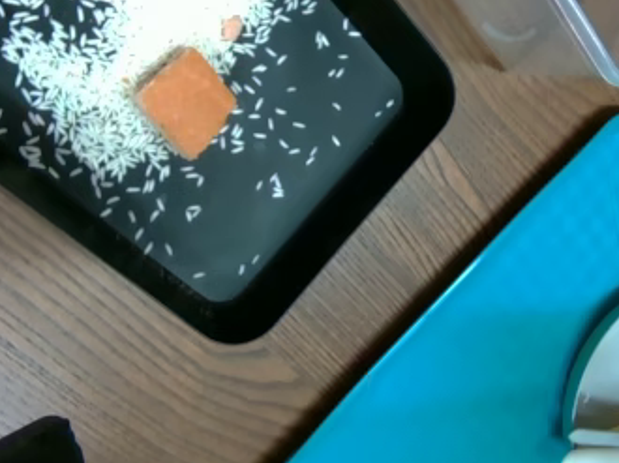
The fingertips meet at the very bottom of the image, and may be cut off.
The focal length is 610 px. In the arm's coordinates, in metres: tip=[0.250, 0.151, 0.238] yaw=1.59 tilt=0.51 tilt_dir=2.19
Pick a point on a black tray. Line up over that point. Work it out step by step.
Black tray: at (402, 98)
Spot straight below the gripper: (169, 220)
Error right in the picture ~ 0.131 m
Error up in the picture ~ 0.065 m
Picture right, in the arm's axes = (cos(yaw), sin(yaw)) = (cos(1.59), sin(1.59)) = (-0.019, 1.000)
Picture up, in the arm's axes = (-sin(yaw), cos(yaw)) = (-1.000, -0.019)
Move = error right * picture right + error up * picture up = 0.131 * (-0.019, 1.000) + 0.065 * (-1.000, -0.019) = (-0.067, 0.130) m
New position = tip + move = (0.250, 0.151) + (-0.067, 0.130) = (0.183, 0.281) m
Distance to move = sqrt((-0.067)**2 + 0.130**2) = 0.146 m
Lined up to begin with (within 0.02 m)? 0.146 >= 0.02, so no
